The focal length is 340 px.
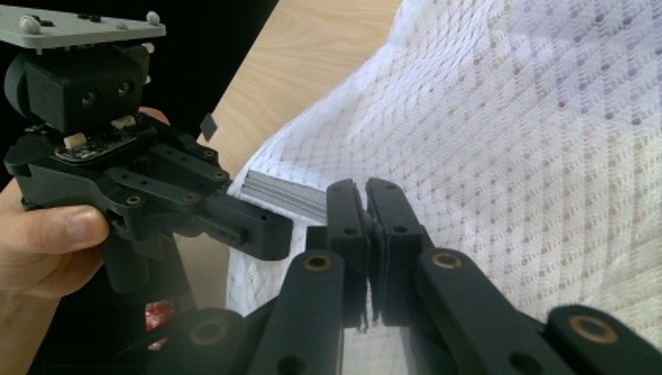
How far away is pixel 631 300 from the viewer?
0.099m

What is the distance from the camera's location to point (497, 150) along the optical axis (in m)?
0.140

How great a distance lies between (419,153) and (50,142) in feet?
0.530

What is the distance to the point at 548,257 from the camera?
0.386 feet

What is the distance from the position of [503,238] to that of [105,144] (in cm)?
17.3

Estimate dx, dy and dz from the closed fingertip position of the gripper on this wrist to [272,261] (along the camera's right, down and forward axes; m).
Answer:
(-0.033, 0.025, 0.030)

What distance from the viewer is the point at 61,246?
5.38 inches

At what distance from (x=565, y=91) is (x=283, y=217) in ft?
0.378

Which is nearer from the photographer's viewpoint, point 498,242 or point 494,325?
point 494,325

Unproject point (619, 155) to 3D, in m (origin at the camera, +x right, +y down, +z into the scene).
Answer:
(0.094, -0.010, 0.110)

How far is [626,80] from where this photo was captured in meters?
0.110

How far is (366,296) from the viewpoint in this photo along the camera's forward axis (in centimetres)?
7.7

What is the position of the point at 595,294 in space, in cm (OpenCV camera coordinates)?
(8.3, 3.3, 10.5)

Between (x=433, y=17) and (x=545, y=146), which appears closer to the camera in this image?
(x=545, y=146)

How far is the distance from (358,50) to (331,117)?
0.368 ft

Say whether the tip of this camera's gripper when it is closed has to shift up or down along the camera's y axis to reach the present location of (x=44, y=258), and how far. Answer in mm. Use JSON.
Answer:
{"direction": "down", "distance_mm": 28}

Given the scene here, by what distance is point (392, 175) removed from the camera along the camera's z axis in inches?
6.65

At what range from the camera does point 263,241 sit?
0.460 feet

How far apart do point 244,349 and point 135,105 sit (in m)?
0.158

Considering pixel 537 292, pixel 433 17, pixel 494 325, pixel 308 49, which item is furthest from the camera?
pixel 308 49

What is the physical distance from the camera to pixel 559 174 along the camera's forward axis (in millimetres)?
122

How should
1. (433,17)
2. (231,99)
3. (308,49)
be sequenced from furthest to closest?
(231,99) → (308,49) → (433,17)

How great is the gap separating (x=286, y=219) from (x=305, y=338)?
8.5cm

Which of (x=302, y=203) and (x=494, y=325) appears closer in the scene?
(x=494, y=325)

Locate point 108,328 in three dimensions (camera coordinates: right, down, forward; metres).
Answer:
(-0.837, 0.535, 1.270)

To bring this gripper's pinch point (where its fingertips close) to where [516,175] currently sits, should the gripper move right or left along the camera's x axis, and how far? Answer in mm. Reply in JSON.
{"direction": "right", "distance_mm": 64}

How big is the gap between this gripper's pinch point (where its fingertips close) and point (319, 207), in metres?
0.022
